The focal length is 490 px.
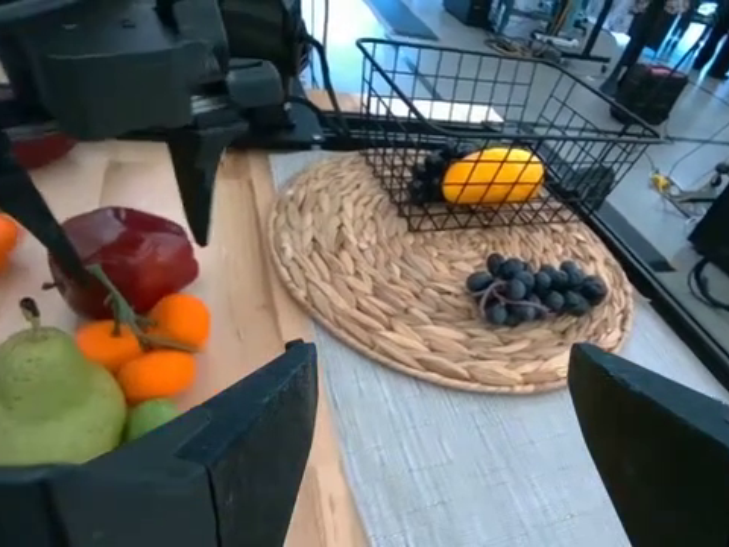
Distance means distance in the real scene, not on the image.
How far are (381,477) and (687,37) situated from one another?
210.23 inches

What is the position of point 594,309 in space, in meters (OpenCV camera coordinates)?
(0.221, 0.034, 0.455)

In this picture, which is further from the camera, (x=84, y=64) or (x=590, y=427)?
(x=84, y=64)

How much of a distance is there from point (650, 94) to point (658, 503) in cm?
409.8

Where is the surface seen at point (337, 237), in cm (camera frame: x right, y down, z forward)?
(-2.4, -3.3, 46.8)

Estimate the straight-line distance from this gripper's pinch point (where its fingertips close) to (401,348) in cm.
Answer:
27.2

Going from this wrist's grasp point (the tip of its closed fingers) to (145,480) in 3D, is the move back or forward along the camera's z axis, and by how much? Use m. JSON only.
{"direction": "back", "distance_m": 0.060}

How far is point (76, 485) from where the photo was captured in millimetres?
39

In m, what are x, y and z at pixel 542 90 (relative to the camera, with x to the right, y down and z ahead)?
(1.370, -1.402, 3.671)

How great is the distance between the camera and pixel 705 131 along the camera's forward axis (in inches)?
143.16

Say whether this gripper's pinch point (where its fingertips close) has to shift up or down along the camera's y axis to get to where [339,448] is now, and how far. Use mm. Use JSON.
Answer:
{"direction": "down", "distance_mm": 94}

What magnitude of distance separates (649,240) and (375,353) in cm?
237.0

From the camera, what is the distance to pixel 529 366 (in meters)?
0.385

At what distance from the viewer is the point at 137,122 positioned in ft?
0.653

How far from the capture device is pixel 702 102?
4.144m

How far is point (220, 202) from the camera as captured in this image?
19.52 inches

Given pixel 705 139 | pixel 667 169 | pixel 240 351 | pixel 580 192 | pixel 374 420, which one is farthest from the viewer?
pixel 705 139

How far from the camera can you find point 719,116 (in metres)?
3.962

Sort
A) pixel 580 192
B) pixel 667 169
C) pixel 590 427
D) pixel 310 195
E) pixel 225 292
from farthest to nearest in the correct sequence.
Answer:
pixel 667 169
pixel 580 192
pixel 310 195
pixel 225 292
pixel 590 427

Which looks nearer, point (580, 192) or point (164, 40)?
point (164, 40)

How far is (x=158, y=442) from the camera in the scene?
0.064 meters

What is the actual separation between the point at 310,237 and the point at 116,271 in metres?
0.177

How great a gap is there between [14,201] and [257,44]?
0.336 m

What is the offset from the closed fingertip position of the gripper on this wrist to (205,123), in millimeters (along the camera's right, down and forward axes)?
(-101, -96, 155)

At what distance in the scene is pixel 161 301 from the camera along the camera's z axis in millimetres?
344

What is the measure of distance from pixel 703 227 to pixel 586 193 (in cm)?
209.5
